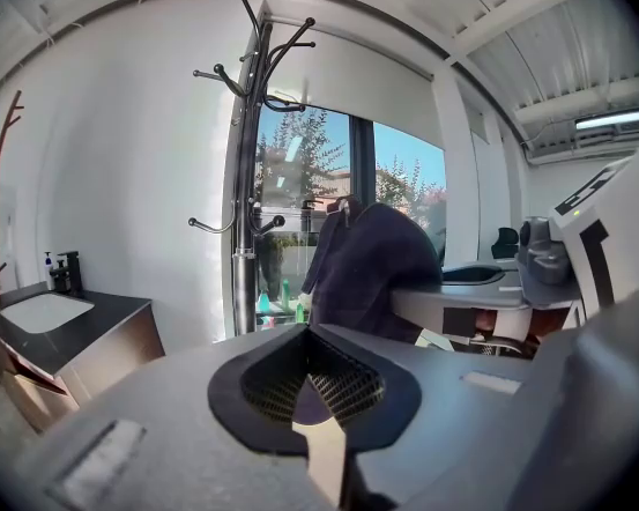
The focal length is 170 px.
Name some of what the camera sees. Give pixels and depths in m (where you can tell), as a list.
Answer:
- cap (378, 273)
- bare-hooked coat stand (245, 180): 0.338 m

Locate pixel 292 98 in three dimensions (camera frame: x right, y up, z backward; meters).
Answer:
(-0.128, 0.847, -0.727)

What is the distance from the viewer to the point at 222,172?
1.730 ft

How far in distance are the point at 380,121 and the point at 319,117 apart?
1.315ft

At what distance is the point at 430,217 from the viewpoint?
4.227 ft

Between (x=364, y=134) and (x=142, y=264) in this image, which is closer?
(x=142, y=264)

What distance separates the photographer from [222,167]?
1.717 feet

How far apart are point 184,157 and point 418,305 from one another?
76.1 cm

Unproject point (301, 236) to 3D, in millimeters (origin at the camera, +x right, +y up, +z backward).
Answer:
(-111, 115, -1042)

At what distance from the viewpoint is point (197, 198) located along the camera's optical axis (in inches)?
20.02

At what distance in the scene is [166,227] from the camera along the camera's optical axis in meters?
0.482

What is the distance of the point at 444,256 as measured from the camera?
4.335 ft

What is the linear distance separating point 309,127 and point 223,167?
0.631 metres

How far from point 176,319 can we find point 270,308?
1.944 feet

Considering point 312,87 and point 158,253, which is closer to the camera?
point 158,253

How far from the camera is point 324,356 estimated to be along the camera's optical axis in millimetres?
89

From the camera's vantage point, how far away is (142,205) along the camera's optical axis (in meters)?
0.434
